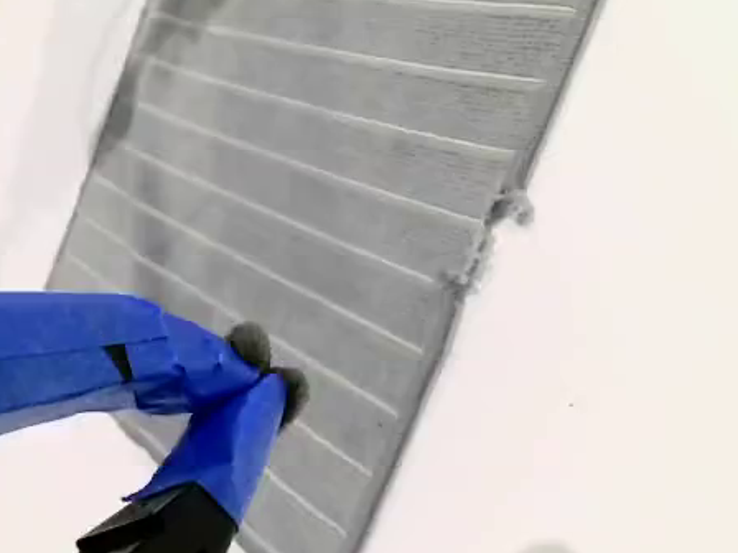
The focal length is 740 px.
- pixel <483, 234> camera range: 275 millimetres.
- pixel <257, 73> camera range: 388 millimetres.
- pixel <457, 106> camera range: 297 millimetres.
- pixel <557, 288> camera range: 252 millimetres.
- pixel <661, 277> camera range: 232 millimetres.
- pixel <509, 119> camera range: 280 millimetres.
